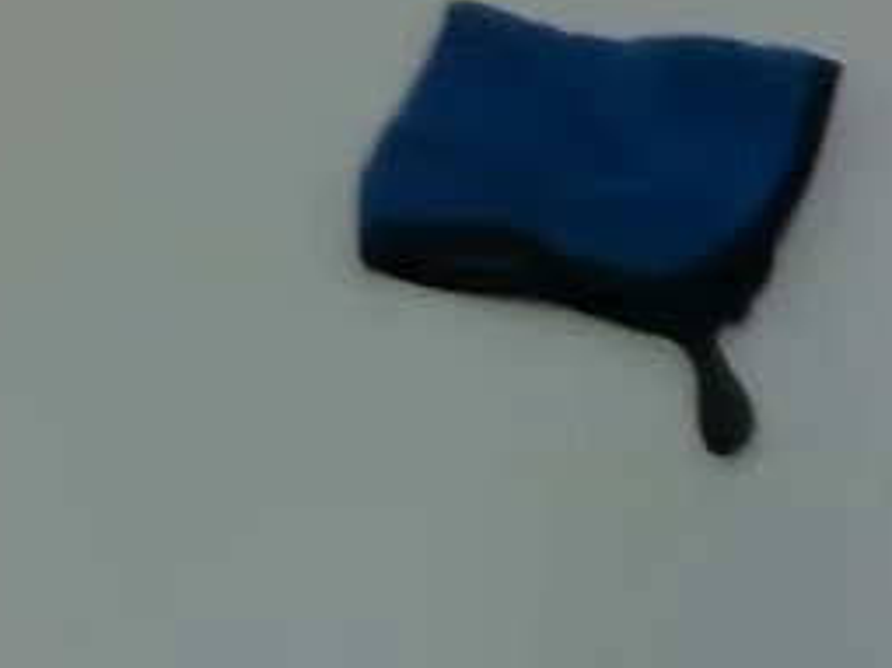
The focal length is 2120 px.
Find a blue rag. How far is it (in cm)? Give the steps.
Position in the image: (620, 180)
Edge pixels: (372, 154), (769, 254)
Size in the image = √((769 − 372)² + (254 − 154)²) = 409 px
Physical size ≈ 11.5 cm
Depth = focal length × physical size / size in the image = 2120 × 11.5 / 409 = 59.6 cm
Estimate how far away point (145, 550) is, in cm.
55.4
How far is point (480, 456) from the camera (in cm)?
56.9
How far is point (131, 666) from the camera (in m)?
0.537
